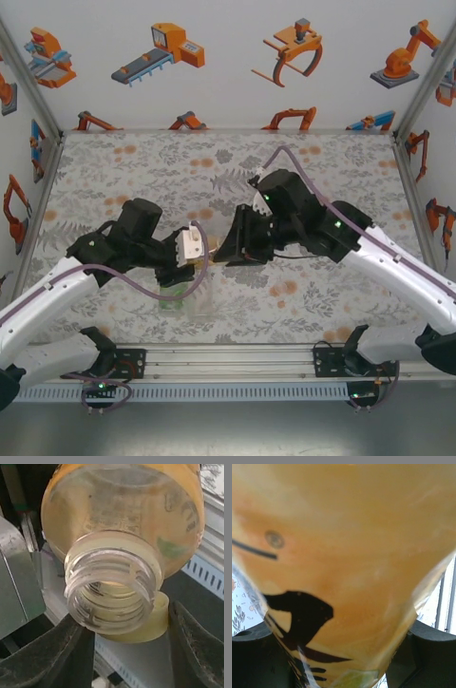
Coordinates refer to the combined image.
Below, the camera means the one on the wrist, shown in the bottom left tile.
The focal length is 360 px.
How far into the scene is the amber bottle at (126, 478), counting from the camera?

Roughly 0.121 m.

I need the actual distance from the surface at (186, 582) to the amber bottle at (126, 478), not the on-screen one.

Roughly 0.428 m.

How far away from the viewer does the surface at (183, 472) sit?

Roughly 0.126 m.

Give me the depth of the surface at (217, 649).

Roughly 0.097 m.

